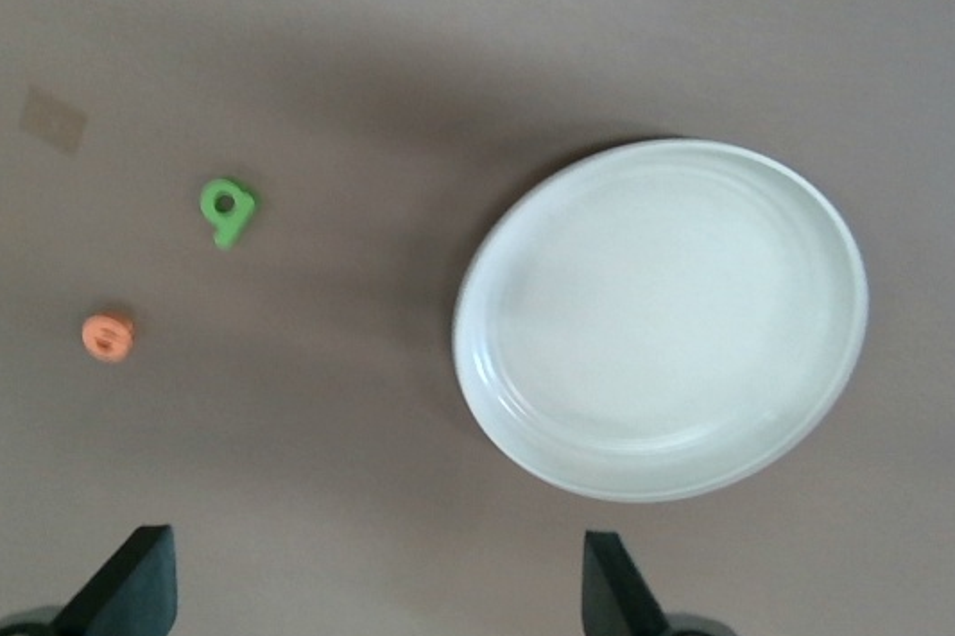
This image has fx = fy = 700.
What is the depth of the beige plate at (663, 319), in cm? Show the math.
True span: about 19.7 cm
Edge pixels: (474, 413), (846, 227)
Span in pixels = sqrt((846 - 474)^2 + (413 - 227)^2) = 416 px
Distance from the camera = focal length * true span / span in pixels = 700 * 19.7 / 416 = 33.1 cm
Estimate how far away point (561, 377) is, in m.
0.375
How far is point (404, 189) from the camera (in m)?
0.341
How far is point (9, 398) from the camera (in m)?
0.404
